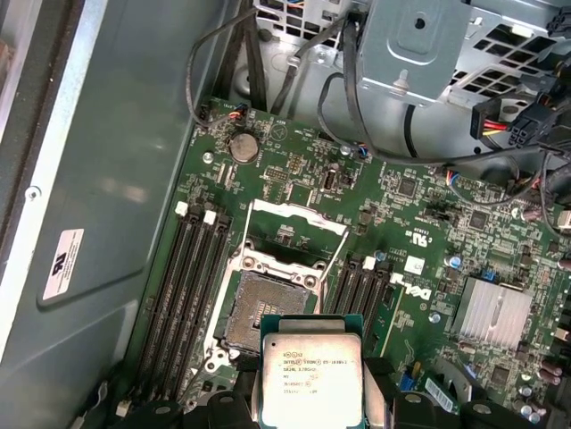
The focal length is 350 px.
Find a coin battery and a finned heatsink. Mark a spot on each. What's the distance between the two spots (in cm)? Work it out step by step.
Coin battery: at (243, 146), depth ~ 25.5 cm
Finned heatsink: at (491, 313), depth ~ 24.9 cm
Difference in the image plane ~ 21.4 cm
Depth difference = 25.5 - 24.9 = 0.6 cm
Total distance = sqrt(difference in the image plane**2 + depth difference**2) = sqrt(21.4**2 + 0.6**2) = 21.4 cm
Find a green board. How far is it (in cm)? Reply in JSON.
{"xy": [375, 192], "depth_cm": 26.0}
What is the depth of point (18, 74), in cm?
27.7
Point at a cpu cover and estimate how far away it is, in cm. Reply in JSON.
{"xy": [310, 215], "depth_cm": 25.9}
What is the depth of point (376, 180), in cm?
25.9
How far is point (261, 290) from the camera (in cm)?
25.6
